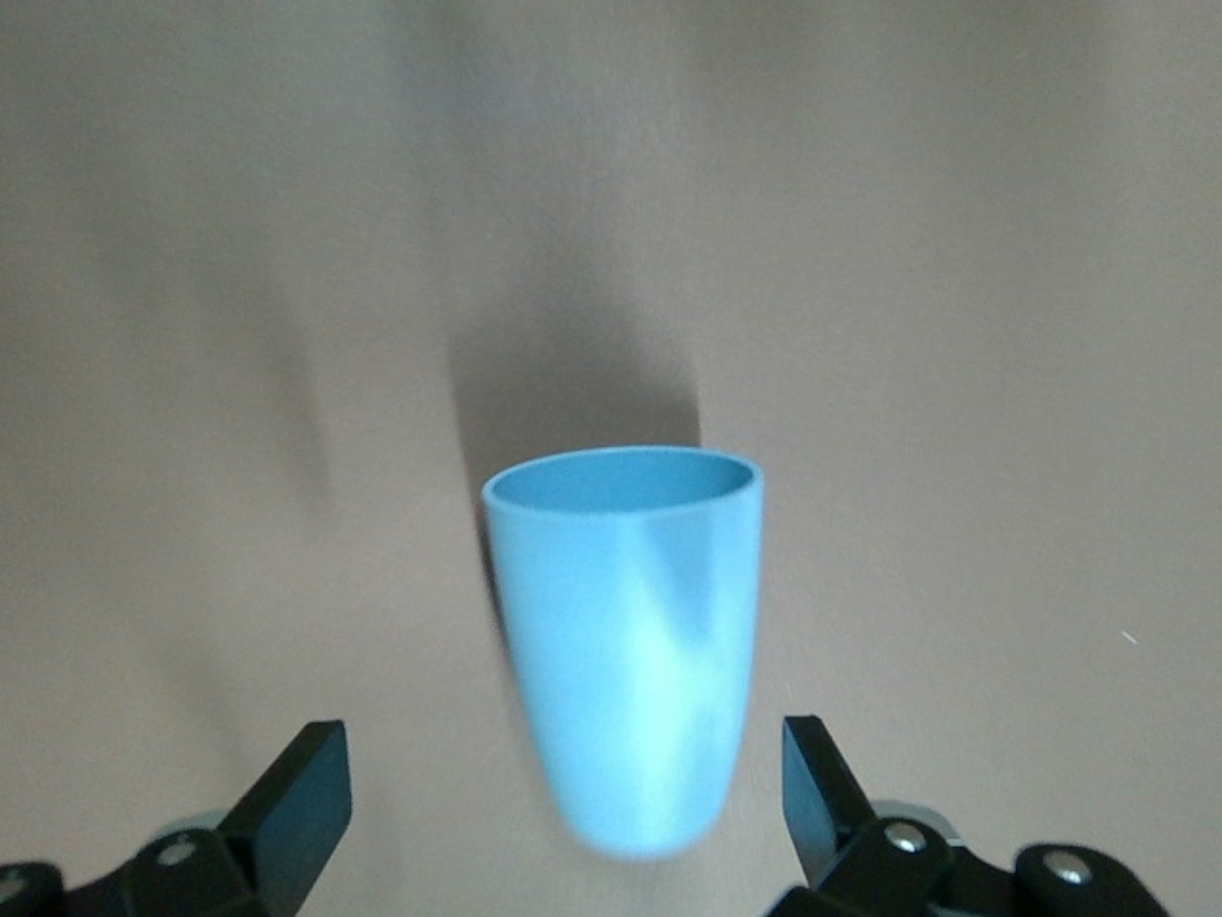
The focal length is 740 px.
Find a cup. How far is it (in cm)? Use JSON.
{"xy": [625, 545], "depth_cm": 17.9}
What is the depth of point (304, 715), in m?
0.237
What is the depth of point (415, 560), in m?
0.235
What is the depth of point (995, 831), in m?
0.276
